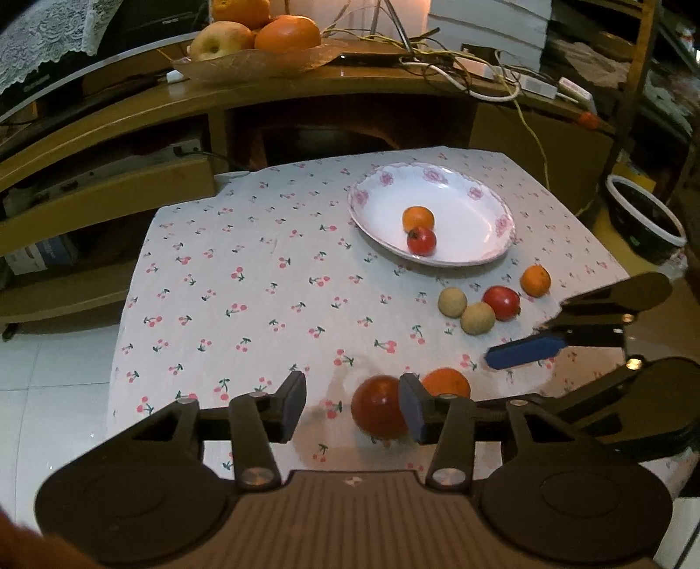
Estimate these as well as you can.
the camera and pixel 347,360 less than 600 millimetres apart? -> yes
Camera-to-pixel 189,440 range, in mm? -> 68
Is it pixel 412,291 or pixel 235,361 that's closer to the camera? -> pixel 235,361
